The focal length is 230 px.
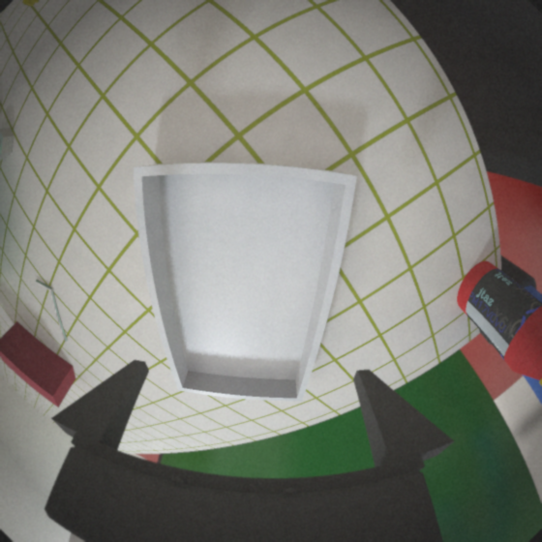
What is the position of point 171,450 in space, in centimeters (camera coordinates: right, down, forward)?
(-19.4, 35.2, 33.1)

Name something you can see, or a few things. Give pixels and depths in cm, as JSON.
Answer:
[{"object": "tray", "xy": [242, 270], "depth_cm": 14.4}, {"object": "bottle", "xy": [504, 316], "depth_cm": 10.1}, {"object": "block", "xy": [37, 364], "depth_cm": 17.6}, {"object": "hex key", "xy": [55, 306], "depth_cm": 16.4}]

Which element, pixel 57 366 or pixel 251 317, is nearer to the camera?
pixel 251 317

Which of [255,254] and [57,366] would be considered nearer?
[255,254]

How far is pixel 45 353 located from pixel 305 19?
1.412 feet

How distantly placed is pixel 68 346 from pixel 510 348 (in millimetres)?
425

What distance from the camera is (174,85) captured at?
0.307 ft

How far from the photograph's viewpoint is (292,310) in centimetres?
15.8

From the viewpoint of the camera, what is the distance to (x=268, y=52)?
86mm

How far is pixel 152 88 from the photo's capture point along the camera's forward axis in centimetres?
9.3

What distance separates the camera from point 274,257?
0.458ft

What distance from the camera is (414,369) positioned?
201 millimetres

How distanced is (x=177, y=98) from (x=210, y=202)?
0.066m

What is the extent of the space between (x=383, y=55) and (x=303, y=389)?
0.241m

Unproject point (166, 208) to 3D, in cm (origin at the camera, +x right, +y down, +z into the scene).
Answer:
(-6.2, -3.7, 12.5)

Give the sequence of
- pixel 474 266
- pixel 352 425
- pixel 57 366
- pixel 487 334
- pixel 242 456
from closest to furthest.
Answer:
pixel 487 334 → pixel 474 266 → pixel 57 366 → pixel 352 425 → pixel 242 456

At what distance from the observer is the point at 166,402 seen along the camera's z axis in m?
0.230

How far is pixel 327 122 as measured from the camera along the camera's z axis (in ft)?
0.346
